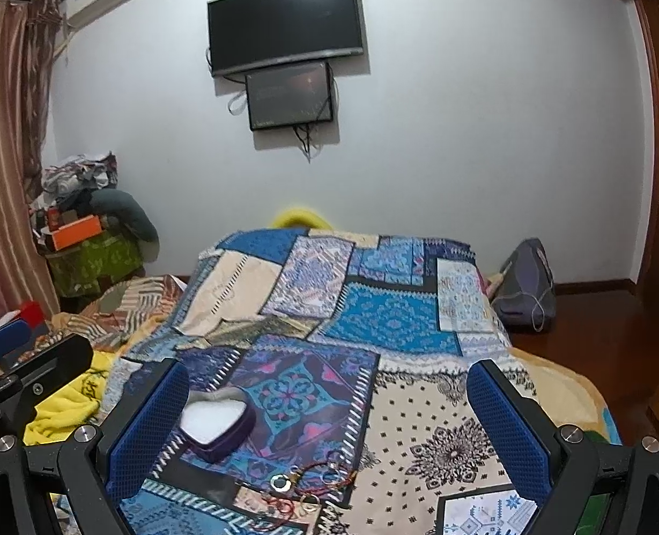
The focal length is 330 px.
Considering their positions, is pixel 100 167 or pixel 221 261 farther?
pixel 100 167

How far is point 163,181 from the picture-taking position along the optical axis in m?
1.651

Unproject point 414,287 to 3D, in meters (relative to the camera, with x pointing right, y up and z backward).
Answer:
(0.208, -0.048, -0.792)

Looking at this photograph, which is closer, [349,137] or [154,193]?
[349,137]

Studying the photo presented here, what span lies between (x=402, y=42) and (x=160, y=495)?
171.9cm

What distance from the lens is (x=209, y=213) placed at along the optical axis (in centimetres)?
169.8

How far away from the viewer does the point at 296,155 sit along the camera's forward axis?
153.5 cm

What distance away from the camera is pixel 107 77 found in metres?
1.426

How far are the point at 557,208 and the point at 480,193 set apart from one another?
48.3 centimetres

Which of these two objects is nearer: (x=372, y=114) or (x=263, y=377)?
(x=263, y=377)

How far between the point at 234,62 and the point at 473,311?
1459 millimetres

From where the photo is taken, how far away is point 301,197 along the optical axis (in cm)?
161.2

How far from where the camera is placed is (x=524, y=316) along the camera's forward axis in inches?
50.99

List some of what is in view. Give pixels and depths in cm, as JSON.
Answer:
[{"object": "grey bag", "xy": [523, 291], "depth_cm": 135.0}]

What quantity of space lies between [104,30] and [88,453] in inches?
94.19

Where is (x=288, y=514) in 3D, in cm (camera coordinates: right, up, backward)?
(-4.0, -24.3, -25.7)

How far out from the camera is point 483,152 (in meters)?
1.411

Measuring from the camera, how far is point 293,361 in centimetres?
46.8
